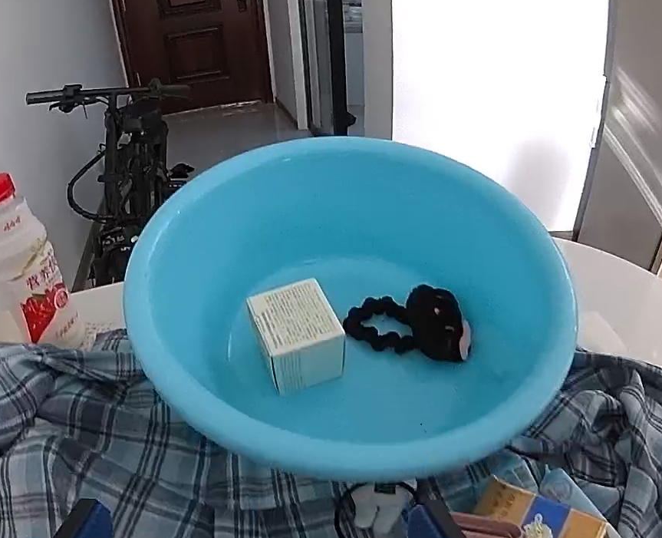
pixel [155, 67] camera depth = 147.7 inches
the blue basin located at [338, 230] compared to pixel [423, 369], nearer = pixel [423, 369]
